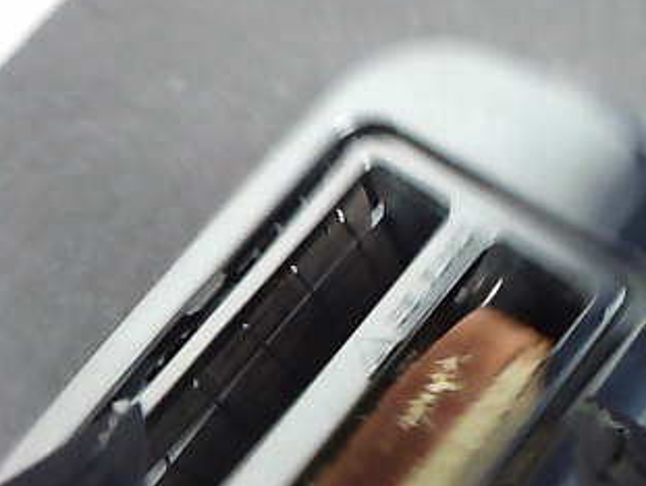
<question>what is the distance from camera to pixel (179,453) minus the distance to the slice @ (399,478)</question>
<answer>3.0 inches</answer>
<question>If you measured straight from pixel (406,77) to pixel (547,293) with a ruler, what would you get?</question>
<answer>3.6 inches</answer>
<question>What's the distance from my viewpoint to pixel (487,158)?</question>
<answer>11.9 inches</answer>
